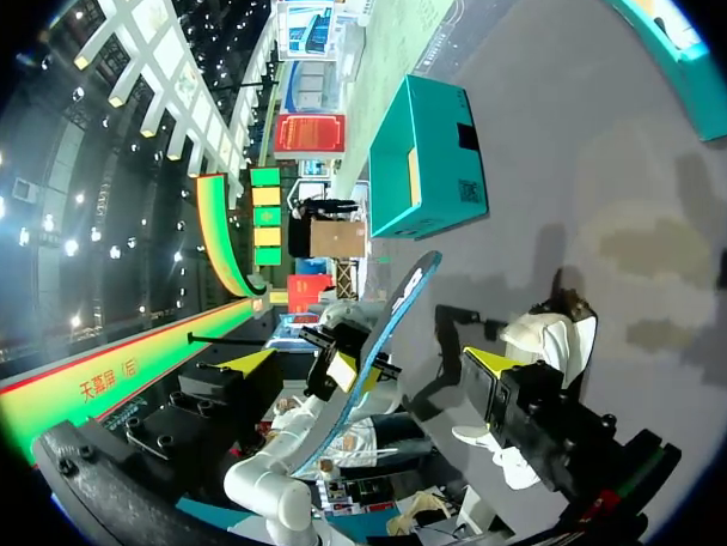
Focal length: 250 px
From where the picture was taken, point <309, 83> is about 604 centimetres away.
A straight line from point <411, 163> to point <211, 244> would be 750 centimetres long.
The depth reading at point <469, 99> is 41 centimetres.
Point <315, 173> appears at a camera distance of 730 centimetres.
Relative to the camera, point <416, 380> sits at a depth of 77 centimetres.
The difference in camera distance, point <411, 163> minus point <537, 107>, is 50 centimetres.
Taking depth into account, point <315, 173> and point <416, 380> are 756 centimetres apart.
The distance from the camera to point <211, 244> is 657 centimetres.
